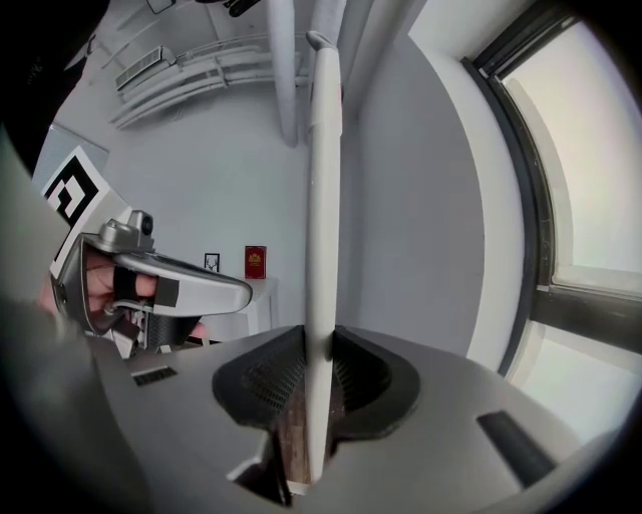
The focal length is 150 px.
1. Give me the range from the camera to the long white broom handle seen at (323, 202). In inches, please.
3.6
2. Tell me the distance from the viewpoint to the surface at (238, 138). In inches, please.
48.7
3. distance from camera to the surface at (442, 303), in inches?
11.1
